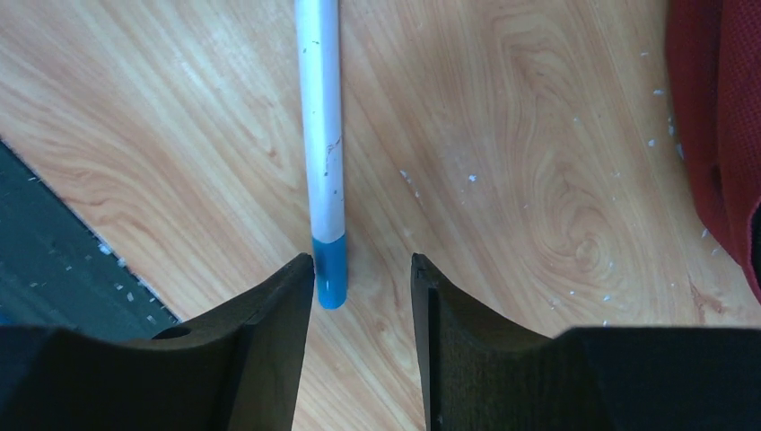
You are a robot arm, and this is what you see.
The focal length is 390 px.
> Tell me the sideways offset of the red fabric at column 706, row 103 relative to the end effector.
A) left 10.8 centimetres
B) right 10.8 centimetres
B
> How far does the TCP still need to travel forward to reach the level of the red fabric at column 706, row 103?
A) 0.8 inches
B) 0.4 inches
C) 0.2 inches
A
